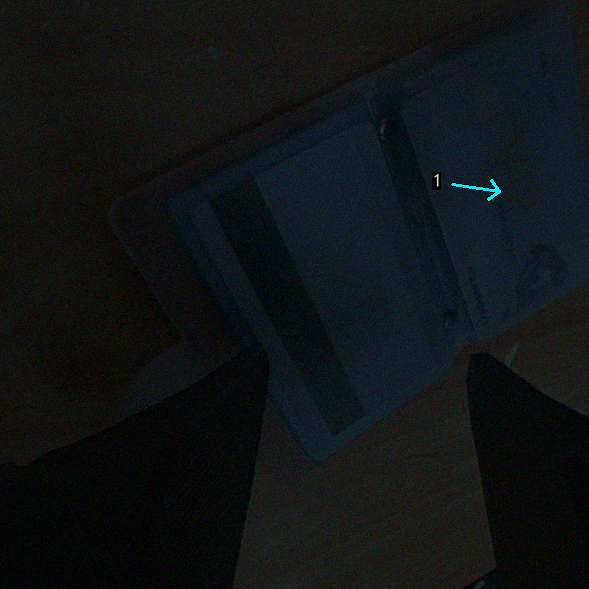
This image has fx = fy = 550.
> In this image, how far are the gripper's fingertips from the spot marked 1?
approximately 69 millimetres
